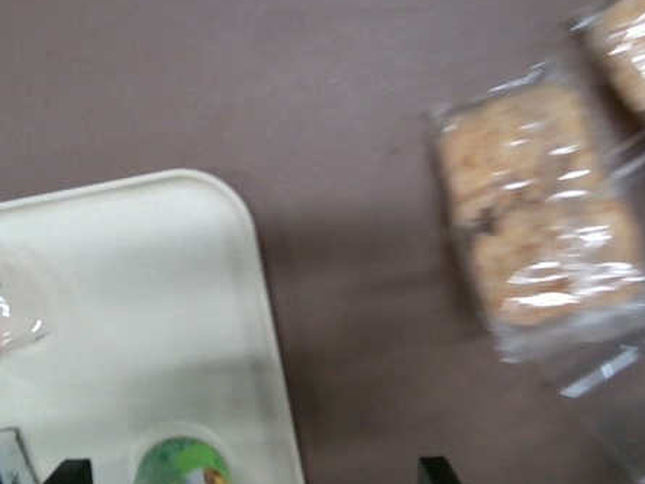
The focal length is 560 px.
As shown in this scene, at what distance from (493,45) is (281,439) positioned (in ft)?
0.735

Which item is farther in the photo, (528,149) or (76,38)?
(76,38)

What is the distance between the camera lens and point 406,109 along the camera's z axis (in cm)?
27.2

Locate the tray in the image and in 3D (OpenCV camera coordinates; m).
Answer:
(116, 242), at (-0.105, 0.000, 0.281)

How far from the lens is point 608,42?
9.81 inches

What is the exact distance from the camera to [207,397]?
29.4 cm

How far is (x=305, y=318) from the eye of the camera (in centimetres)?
28.8

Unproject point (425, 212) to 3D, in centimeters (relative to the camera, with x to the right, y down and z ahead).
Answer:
(5.0, -1.4, 27.9)

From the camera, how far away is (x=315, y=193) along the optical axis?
279mm

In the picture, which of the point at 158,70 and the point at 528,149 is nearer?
the point at 528,149

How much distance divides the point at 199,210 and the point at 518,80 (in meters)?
0.165

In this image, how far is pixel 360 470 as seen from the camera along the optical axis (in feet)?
0.987

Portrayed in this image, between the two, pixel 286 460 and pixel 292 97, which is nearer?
pixel 292 97

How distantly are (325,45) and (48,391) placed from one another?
232 mm

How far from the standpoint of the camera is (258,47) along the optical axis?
26.9cm

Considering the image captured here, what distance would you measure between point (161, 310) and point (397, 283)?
0.123 m

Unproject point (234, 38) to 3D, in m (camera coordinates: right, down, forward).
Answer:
(-0.042, -0.097, 0.269)

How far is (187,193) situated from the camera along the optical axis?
0.276 metres
